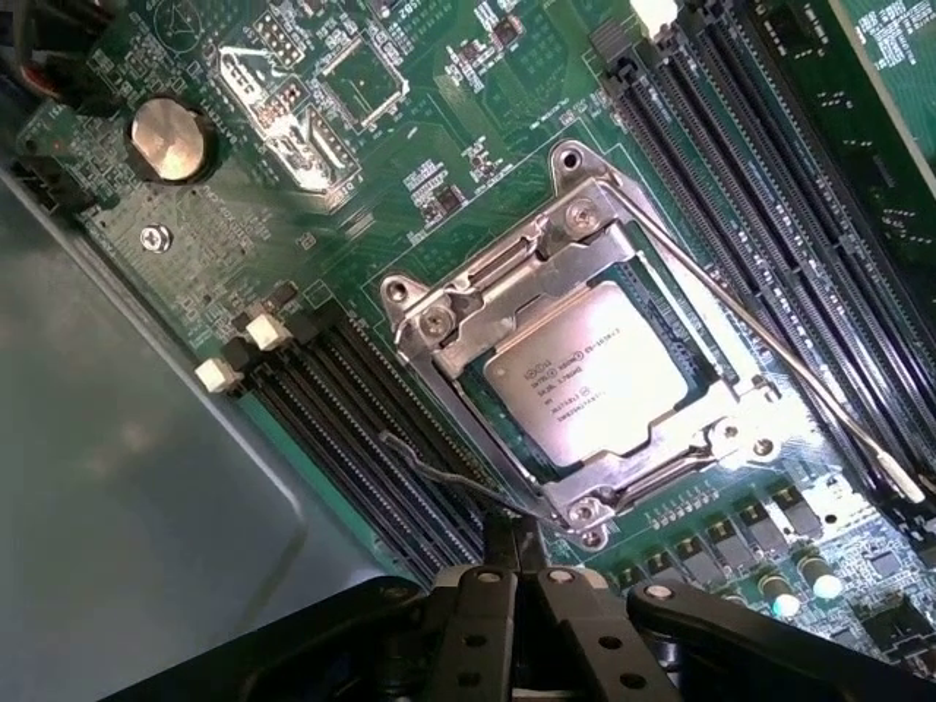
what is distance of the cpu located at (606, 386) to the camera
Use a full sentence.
The distance from the camera to the cpu located at (606, 386) is 15.2 centimeters.
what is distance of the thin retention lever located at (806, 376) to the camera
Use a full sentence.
The distance from the camera to the thin retention lever located at (806, 376) is 14.8 centimeters.
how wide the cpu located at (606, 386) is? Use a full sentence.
The real-world width of the cpu located at (606, 386) is close to 4.2 centimeters.
